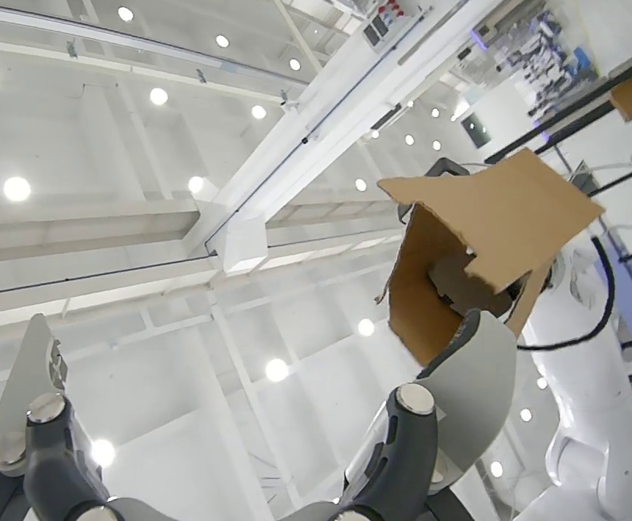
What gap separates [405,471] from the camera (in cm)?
6.9

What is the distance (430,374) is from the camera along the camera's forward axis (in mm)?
96

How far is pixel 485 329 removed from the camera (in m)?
0.107

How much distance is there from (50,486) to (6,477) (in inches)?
0.86

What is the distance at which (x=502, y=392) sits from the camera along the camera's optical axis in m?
0.095

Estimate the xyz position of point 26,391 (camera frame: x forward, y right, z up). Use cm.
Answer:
(7.8, -7.8, -3.5)

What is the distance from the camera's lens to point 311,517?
0.193 ft

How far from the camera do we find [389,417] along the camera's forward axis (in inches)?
3.28

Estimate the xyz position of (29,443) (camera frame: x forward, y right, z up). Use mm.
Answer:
(62, -62, -40)

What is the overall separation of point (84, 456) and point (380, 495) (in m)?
0.064

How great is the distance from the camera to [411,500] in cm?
6.5

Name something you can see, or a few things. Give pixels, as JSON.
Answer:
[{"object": "carton", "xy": [495, 225]}]

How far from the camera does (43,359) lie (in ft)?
0.290
